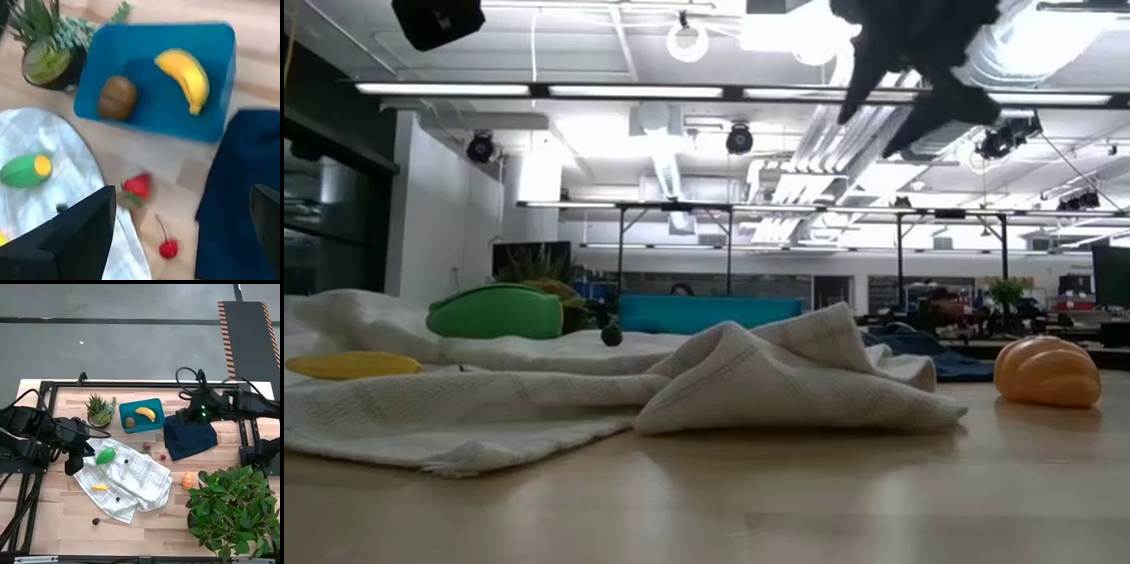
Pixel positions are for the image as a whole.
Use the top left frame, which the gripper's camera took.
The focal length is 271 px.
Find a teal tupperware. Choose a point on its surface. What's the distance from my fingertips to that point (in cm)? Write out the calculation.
Where the fingertips would meet: at (187, 196), depth ≈ 10.9 cm
Teal tupperware: at (148, 116), depth ≈ 37.5 cm
Forward = object depth − fingertip depth = 37.5 − 10.9 = 26.6 cm
Right of the fingertips ≈ -2.8 cm
Down from the fingertips ≈ -6.4 cm
Distance = √(forward² + right² + down²) = √(26.6² + (-2.8)² + (-6.4)²) = 27.5 cm
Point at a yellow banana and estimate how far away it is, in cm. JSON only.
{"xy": [185, 74], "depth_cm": 32.3}
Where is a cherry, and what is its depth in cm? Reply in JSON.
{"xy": [168, 248], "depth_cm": 31.8}
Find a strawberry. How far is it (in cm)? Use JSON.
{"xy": [137, 186], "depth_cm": 33.0}
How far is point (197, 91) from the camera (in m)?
0.317
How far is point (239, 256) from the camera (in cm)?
29.1
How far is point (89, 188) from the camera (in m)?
0.364
